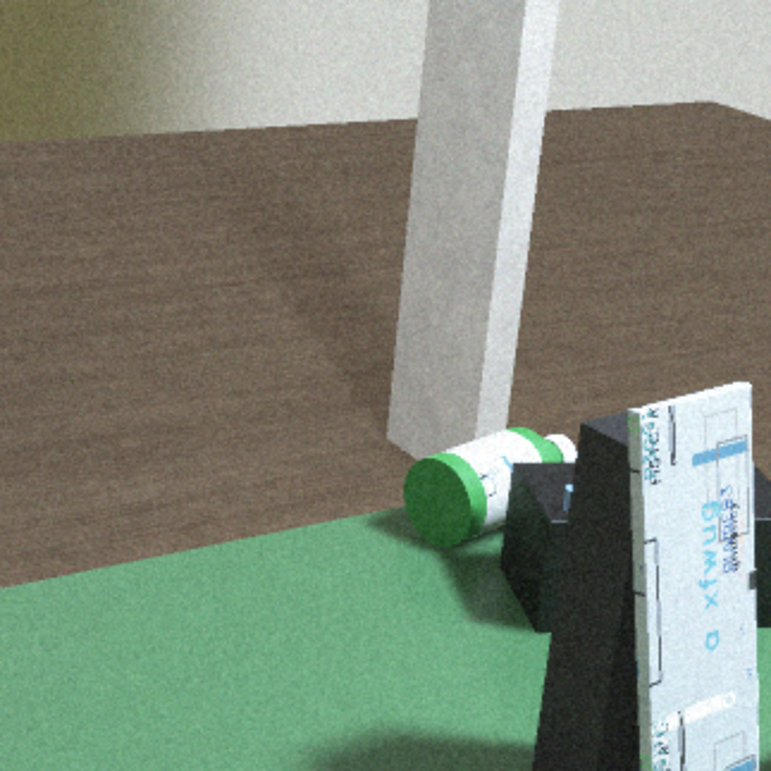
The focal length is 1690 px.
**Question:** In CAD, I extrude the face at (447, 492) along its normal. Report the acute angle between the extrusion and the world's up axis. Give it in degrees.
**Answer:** Around 90 deg.

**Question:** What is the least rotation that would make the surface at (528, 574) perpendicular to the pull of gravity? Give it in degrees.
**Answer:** Around 90 deg.

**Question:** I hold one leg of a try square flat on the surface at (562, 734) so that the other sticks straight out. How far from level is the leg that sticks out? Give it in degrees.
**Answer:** Around 0 deg.

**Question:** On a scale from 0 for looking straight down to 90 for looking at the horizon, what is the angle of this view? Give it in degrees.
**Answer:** Around 68 deg.

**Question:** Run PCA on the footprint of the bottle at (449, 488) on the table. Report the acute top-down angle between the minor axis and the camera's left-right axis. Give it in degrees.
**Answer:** Around 42 deg.

